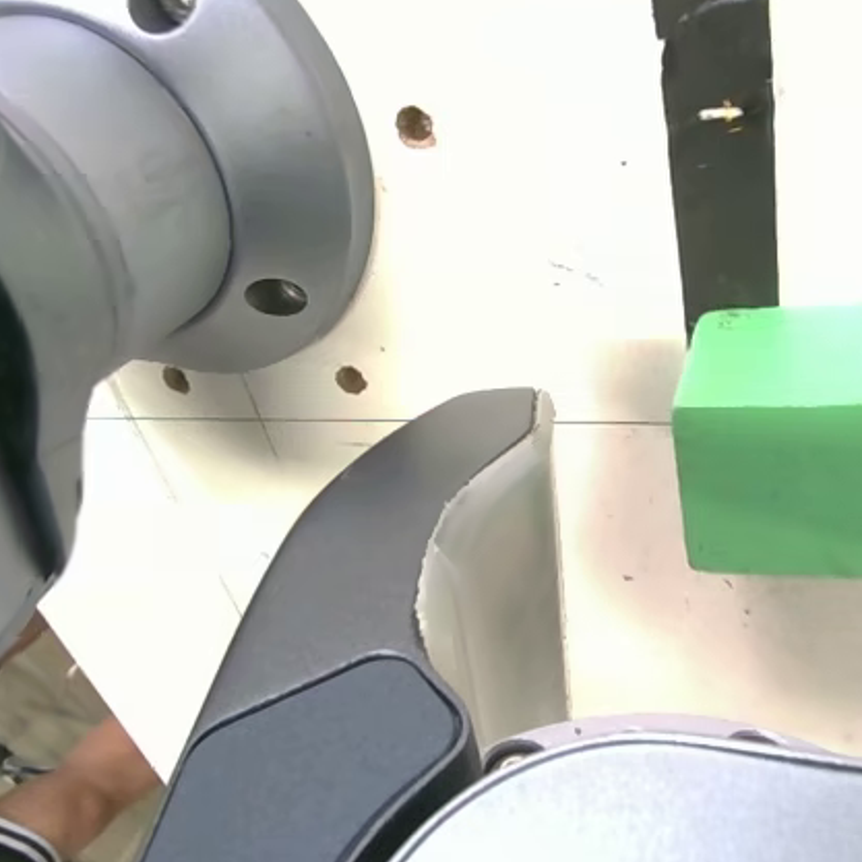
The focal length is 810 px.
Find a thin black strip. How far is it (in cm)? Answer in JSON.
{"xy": [712, 17], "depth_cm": 14.1}
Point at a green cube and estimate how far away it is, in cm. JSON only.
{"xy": [790, 404], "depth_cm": 13.7}
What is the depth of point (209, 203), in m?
0.159
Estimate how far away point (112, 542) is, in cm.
29.0
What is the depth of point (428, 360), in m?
0.202
